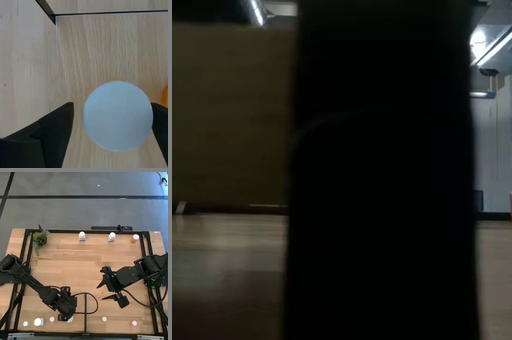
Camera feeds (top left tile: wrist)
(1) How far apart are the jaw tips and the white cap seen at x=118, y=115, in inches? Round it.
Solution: Approx. 1 in
